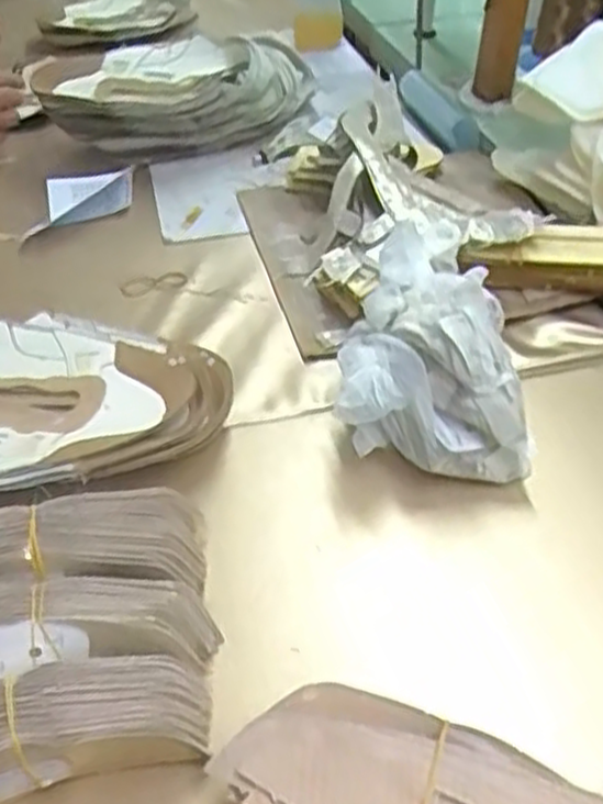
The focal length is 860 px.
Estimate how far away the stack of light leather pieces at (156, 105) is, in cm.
97.9
